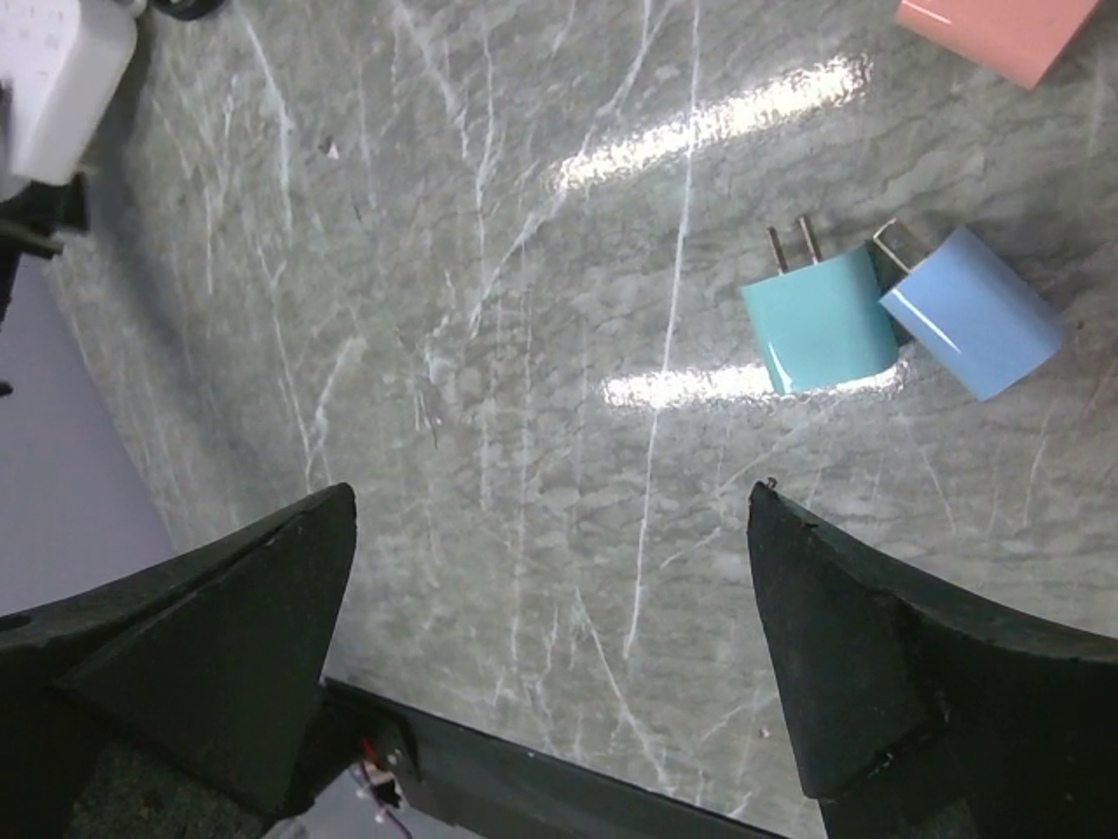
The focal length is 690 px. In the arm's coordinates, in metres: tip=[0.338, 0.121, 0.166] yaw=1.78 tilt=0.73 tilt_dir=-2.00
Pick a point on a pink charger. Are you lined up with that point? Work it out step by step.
Pink charger: at (1015, 35)
Where the gripper would land if lowered straight down: (771, 335)
Gap right in the picture ~ 0.052 m
Gap up in the picture ~ 0.092 m
Picture right, in the arm's axes = (cos(yaw), sin(yaw)) = (cos(1.78), sin(1.78)) = (-0.208, 0.978)
Picture up, in the arm's axes = (-sin(yaw), cos(yaw)) = (-0.978, -0.208)
Move = gap right * picture right + gap up * picture up = 0.052 * (-0.208, 0.978) + 0.092 * (-0.978, -0.208) = (-0.101, 0.032) m
Target = tip + move = (0.338, 0.121) + (-0.101, 0.032) = (0.237, 0.153) m
Distance to move = sqrt((-0.101)**2 + 0.032**2) = 0.106 m
Lined up (within 0.02 m)? 0.106 >= 0.02, so no
